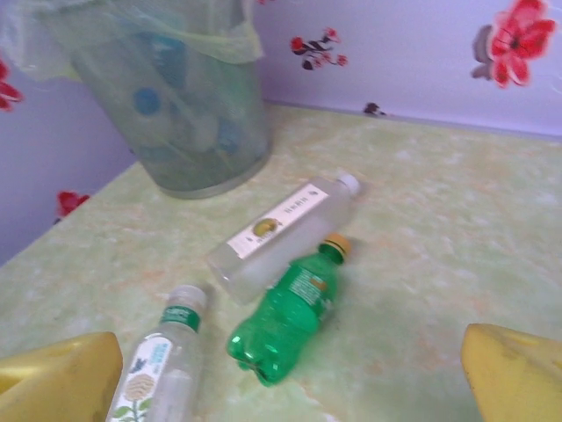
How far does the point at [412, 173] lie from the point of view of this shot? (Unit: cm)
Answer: 47.2 cm
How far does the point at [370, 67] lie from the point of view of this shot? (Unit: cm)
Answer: 58.0 cm
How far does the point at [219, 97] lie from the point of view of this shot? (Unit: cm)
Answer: 43.9 cm
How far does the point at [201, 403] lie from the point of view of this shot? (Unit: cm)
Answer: 31.4 cm
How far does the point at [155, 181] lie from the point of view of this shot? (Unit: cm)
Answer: 54.2 cm
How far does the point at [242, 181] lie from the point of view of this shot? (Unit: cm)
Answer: 53.3 cm
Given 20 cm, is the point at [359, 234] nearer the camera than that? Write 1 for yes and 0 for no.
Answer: 0
